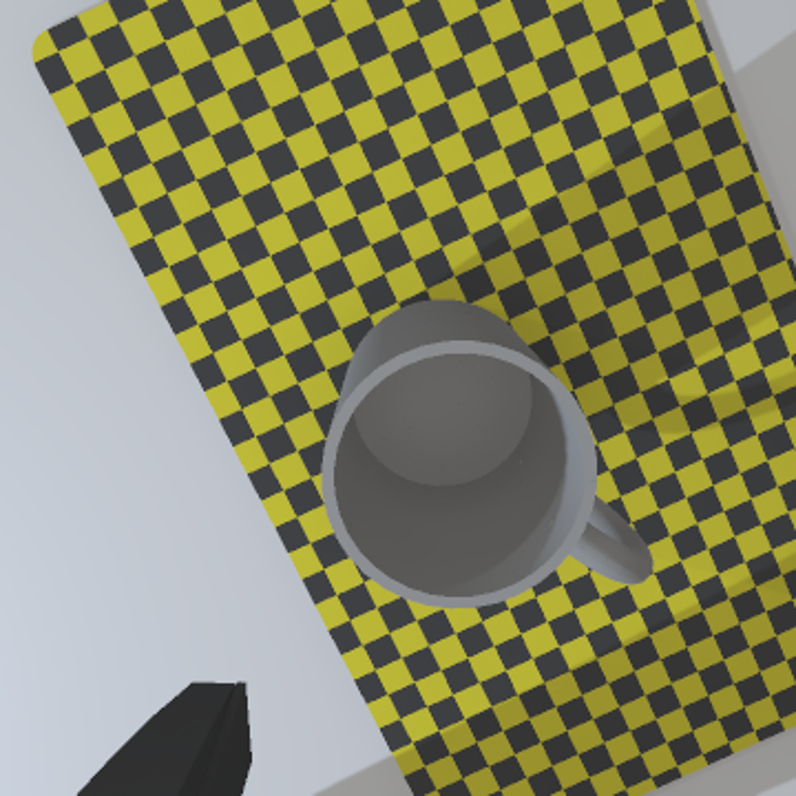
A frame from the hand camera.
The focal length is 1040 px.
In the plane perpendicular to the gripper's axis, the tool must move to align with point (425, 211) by 2.6 cm to the left and 2.1 cm up.
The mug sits 22.0 cm from the gripper's fingertips.
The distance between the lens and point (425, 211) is 34.4 cm.
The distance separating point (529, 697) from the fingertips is 25.0 cm.
